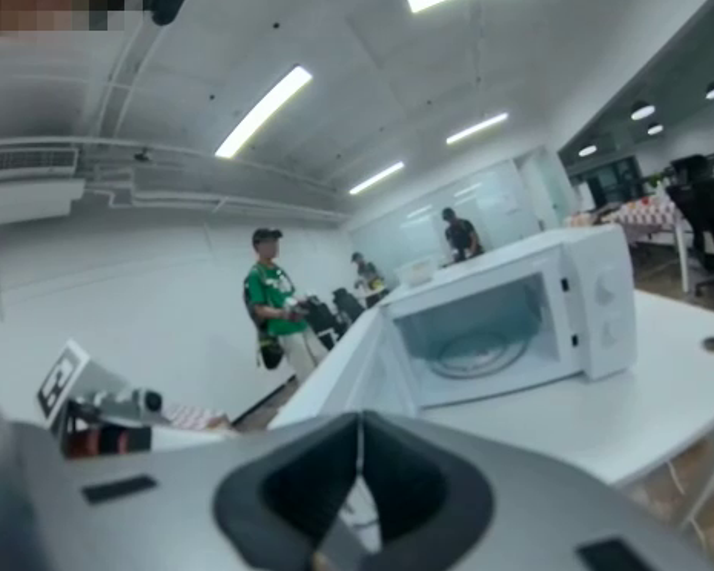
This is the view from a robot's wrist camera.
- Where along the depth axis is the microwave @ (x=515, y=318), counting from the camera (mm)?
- 517 millimetres.
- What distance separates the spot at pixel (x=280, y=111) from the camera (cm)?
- 293.5 centimetres.
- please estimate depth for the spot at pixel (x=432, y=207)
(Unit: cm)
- 515.9 centimetres.
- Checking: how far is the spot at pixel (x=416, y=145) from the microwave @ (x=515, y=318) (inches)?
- 221.9 inches.
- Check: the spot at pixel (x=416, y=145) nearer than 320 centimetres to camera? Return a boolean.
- False
